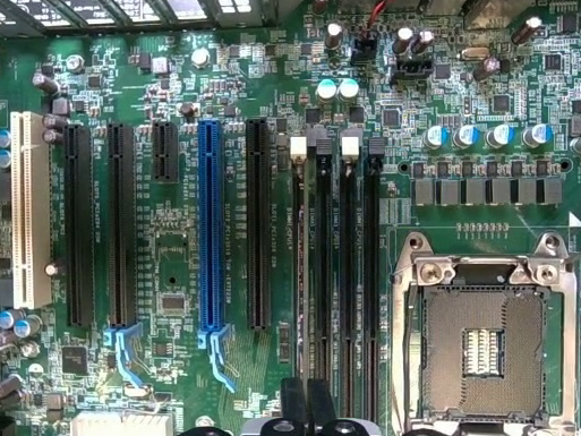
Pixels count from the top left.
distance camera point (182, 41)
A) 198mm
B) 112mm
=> A) 198mm
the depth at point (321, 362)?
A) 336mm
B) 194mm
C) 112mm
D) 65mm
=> B) 194mm
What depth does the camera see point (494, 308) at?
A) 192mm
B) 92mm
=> A) 192mm
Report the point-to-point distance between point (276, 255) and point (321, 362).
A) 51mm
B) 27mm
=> A) 51mm
